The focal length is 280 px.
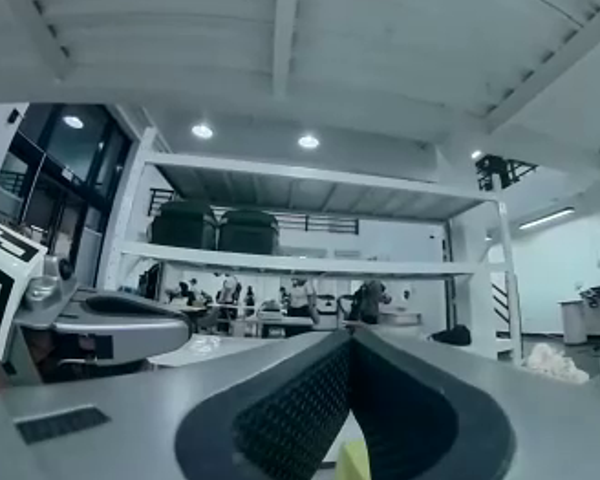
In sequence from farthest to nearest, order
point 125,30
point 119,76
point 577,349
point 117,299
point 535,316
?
point 535,316 > point 577,349 > point 119,76 > point 125,30 > point 117,299

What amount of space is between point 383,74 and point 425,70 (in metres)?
0.332

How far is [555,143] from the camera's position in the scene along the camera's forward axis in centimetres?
216.1

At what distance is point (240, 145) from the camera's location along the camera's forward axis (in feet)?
16.401

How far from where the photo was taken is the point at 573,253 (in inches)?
138.36

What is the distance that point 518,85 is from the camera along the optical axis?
158.9 cm

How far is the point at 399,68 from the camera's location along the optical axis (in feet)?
5.654

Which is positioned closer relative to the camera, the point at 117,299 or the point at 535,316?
the point at 117,299

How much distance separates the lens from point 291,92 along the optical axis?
1987 millimetres

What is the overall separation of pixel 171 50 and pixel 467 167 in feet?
8.357

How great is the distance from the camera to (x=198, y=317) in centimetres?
380.3

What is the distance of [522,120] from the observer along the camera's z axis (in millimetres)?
2006

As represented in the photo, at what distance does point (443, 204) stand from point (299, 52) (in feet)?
4.840

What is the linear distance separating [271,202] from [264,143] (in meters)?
3.489

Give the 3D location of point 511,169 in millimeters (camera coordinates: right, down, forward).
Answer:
(3872, -1214, 4042)

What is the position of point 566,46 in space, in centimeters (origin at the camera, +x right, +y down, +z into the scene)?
(181.1, -130.0, 106.5)

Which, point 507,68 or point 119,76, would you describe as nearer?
point 507,68

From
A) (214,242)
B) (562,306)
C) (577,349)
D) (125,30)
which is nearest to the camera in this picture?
(214,242)

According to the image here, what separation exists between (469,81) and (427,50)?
0.512 metres

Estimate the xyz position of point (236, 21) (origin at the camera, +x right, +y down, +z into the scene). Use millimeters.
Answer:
(-470, -1395, 1476)

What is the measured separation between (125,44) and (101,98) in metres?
0.598

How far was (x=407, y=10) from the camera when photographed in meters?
1.236
